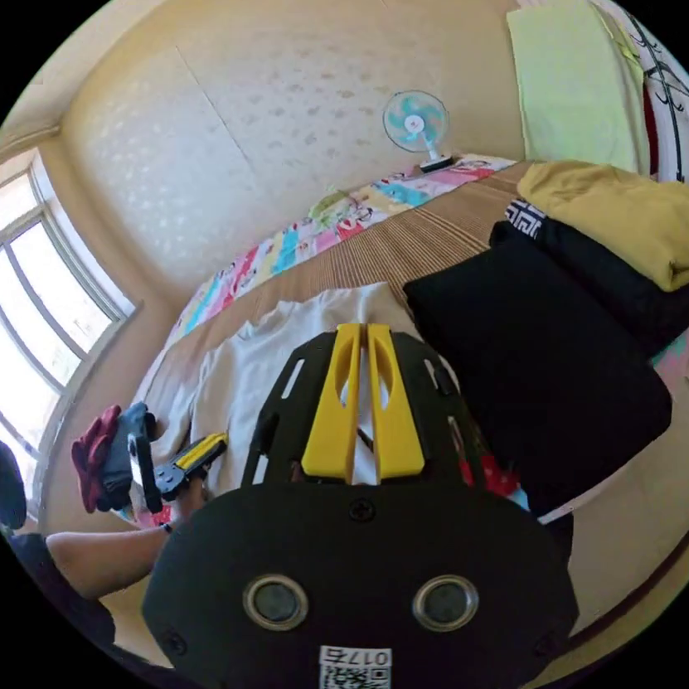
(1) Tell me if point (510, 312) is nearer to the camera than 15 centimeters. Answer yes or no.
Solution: No.
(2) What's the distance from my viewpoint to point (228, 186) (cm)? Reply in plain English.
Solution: Point (228, 186) lies at roughly 126.9 centimeters from the camera.
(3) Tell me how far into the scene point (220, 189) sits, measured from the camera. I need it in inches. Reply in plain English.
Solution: In camera coordinates, point (220, 189) has a depth of 50.2 inches.
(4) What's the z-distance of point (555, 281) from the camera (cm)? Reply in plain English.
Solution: Point (555, 281) lies at roughly 22.7 centimeters from the camera.
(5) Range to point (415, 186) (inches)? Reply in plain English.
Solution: Relative to the camera, point (415, 186) sits at a depth of 38.2 inches.
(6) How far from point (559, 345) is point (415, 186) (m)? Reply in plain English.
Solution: The Euclidean distance from point (415, 186) to point (559, 345) measures 1.121 meters.
